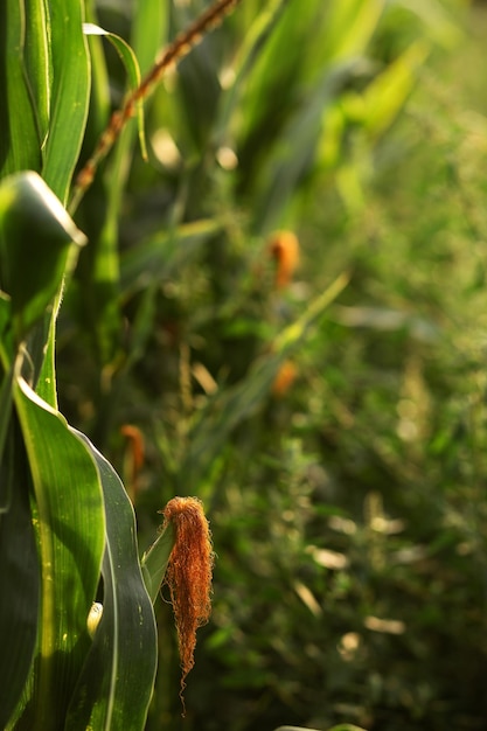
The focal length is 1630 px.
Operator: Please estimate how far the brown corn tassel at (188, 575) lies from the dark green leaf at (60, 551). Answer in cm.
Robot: I'd say 8.5cm.
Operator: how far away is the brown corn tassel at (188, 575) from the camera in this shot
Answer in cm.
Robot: 106.4cm or so.
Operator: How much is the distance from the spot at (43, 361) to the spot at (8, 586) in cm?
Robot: Close to 14.7cm.
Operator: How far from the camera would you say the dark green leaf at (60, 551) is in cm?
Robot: About 105.5cm from the camera.
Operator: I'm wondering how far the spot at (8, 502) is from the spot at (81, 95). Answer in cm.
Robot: 28.4cm
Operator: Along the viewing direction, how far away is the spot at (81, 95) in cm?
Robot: About 109.9cm from the camera.
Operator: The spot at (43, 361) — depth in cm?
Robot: Roughly 105.5cm from the viewpoint.
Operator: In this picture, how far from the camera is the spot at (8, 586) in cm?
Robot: Around 100.9cm.
